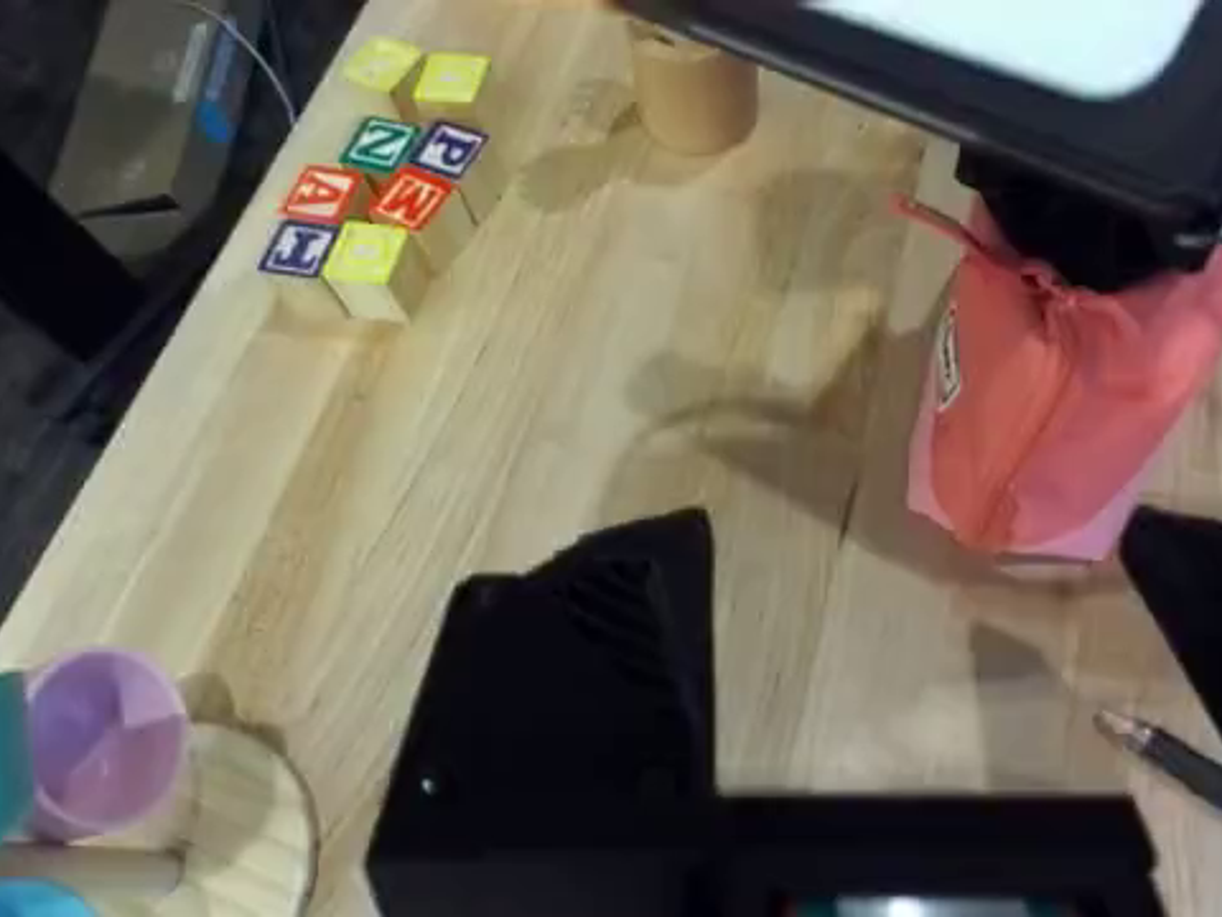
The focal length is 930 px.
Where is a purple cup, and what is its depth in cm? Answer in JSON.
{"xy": [108, 714], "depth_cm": 30.1}
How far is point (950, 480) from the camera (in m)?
0.332
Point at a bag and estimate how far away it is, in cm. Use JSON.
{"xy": [1075, 368], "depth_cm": 28.2}
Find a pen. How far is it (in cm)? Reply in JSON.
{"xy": [1149, 739], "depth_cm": 31.5}
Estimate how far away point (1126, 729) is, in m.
0.321
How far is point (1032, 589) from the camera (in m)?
0.346
